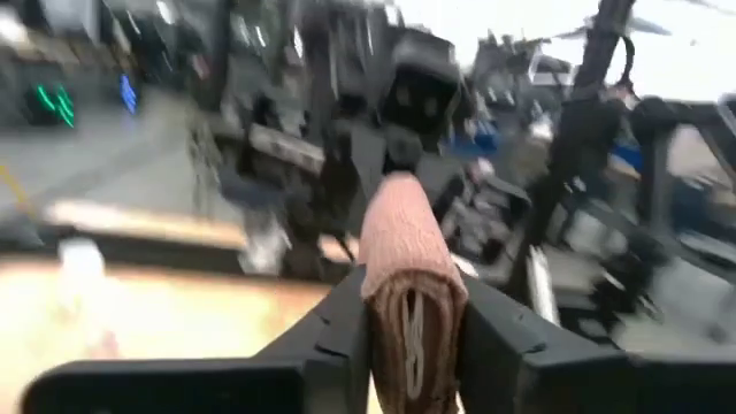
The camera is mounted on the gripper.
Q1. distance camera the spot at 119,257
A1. 47.9 centimetres.

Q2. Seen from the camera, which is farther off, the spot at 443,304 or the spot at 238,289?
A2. The spot at 238,289.

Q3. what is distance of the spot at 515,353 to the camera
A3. 6.0 centimetres.

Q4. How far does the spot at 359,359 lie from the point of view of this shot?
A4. 7.1 centimetres.

